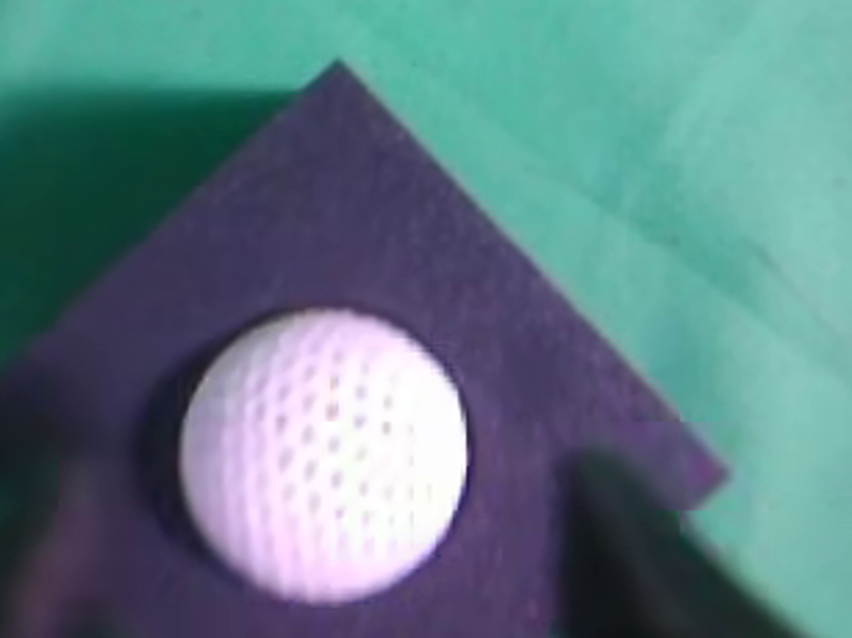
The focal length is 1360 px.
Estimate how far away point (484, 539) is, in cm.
19.3
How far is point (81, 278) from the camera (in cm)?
27.9
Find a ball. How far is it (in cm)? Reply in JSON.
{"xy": [326, 453], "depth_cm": 18.0}
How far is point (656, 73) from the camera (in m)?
0.273
